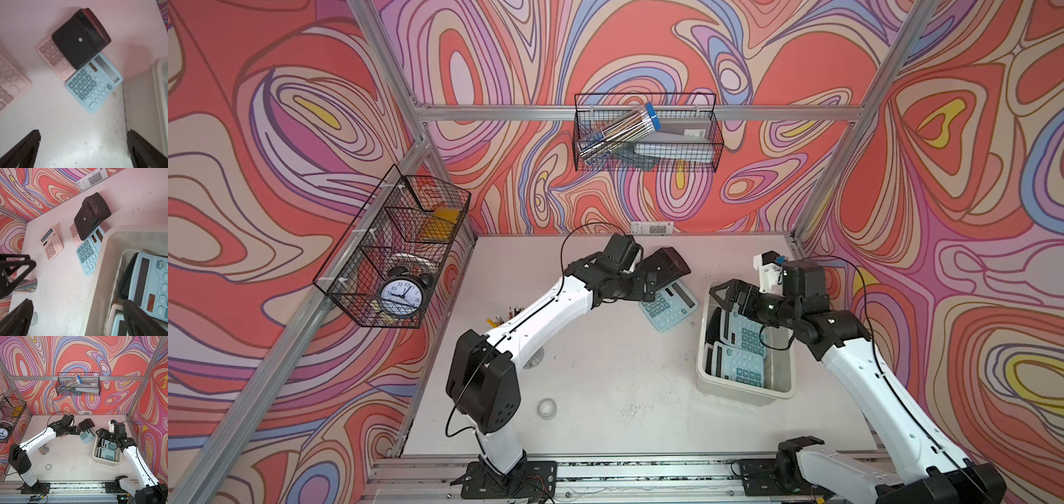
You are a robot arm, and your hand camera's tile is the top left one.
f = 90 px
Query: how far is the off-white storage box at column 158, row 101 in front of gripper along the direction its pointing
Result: 9.9 cm
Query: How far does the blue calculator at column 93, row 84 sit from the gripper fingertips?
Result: 19.5 cm
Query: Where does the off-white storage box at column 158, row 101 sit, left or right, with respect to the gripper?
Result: right
